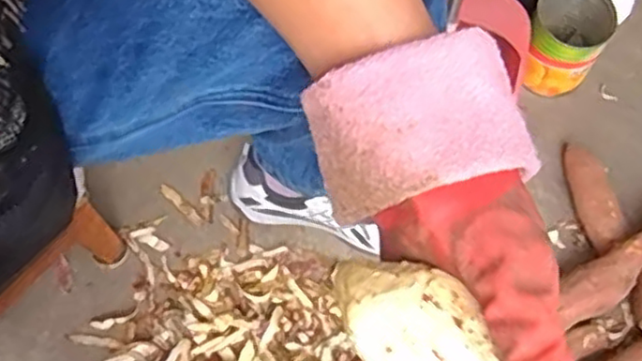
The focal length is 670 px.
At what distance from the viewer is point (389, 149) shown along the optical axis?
11.54 inches

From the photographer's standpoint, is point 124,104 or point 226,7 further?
point 124,104

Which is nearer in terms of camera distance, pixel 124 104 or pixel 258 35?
pixel 258 35

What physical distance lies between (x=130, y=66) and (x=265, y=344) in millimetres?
419

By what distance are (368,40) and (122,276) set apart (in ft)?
1.92

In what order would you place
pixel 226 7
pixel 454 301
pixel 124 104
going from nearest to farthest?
pixel 454 301 → pixel 226 7 → pixel 124 104

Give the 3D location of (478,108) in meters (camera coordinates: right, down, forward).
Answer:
(0.071, -0.032, 0.299)

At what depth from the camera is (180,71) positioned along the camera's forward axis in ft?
1.40

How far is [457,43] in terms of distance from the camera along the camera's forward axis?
0.30 metres

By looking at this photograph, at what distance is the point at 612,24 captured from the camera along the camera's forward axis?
849 millimetres

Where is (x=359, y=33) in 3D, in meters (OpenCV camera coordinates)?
(0.019, -0.068, 0.319)

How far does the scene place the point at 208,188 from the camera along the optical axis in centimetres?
86.2

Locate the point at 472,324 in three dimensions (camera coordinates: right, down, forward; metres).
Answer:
(0.065, 0.062, 0.279)

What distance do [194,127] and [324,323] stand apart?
37.3cm

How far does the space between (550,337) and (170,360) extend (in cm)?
58.7

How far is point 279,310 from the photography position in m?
0.79

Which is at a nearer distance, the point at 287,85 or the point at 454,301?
the point at 454,301

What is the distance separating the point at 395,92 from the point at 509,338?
4.57 inches

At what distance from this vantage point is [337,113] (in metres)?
0.31

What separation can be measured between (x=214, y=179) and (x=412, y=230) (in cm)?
59.5

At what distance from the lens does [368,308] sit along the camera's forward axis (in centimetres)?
29.0

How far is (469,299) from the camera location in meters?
0.29

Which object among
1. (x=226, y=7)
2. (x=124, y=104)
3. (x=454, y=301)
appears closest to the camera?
(x=454, y=301)
